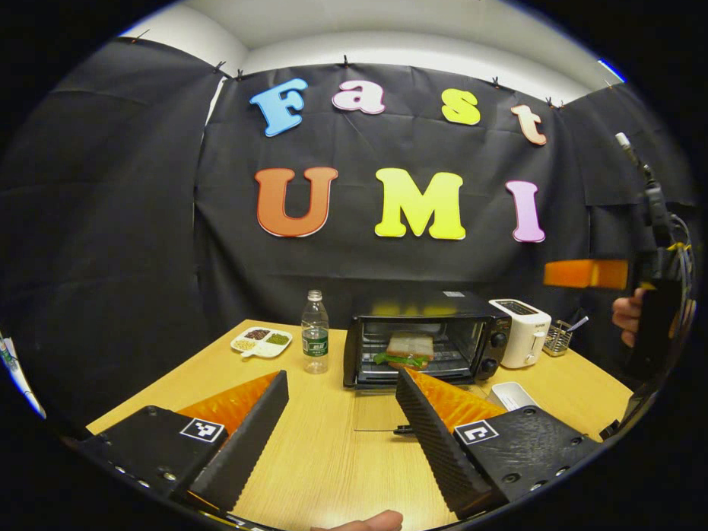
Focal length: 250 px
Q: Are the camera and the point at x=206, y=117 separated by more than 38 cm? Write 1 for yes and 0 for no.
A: 1
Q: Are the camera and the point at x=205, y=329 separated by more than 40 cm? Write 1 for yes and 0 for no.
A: 1
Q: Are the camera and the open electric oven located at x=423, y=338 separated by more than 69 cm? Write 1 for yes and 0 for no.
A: 0
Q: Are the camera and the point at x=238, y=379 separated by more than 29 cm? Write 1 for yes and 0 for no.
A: 1
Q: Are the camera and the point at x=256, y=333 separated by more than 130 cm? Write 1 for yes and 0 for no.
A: 0
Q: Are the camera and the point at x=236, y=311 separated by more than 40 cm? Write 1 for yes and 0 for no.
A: 1
